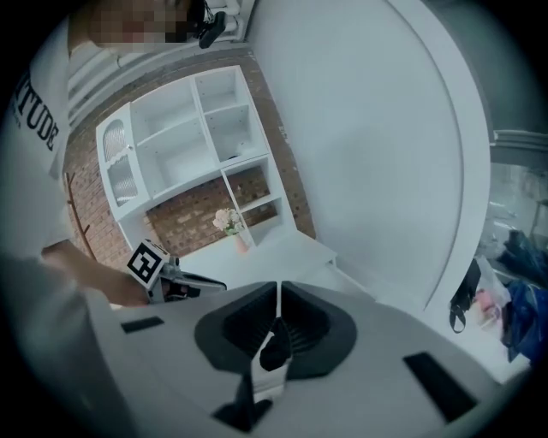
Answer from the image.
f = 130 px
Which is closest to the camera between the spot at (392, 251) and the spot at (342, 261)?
The spot at (392, 251) is closest.
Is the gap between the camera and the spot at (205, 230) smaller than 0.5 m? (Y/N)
N
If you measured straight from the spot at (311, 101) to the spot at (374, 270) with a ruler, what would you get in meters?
approx 1.132 m
